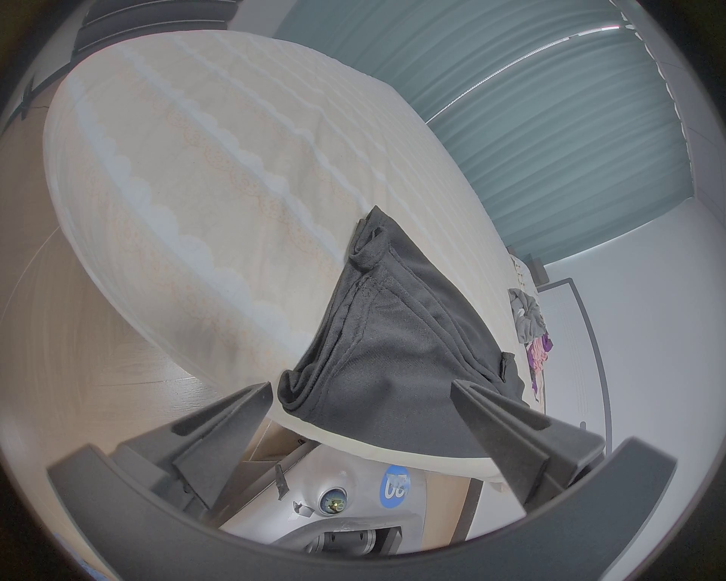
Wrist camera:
depth at point [218, 253]	9 cm
d_depth(point [424, 157], point [229, 288])	38 cm
camera-to-point [453, 299] distance	25 cm
closer one (point [508, 149], point [503, 197])	point [508, 149]
